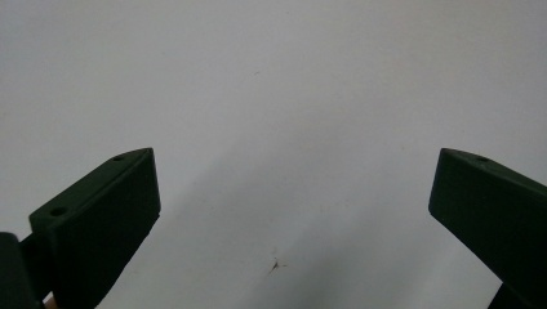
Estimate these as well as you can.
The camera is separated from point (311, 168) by 16.4 centimeters.
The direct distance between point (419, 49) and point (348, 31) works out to 5.4 centimeters.
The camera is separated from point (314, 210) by 15.2 centimeters.
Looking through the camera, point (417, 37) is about 20.8 centimeters away.
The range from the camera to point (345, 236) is 14.4 centimeters.
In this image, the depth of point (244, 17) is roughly 23.8 centimeters.
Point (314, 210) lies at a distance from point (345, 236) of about 2.1 centimeters.
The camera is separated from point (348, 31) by 21.8 centimeters.
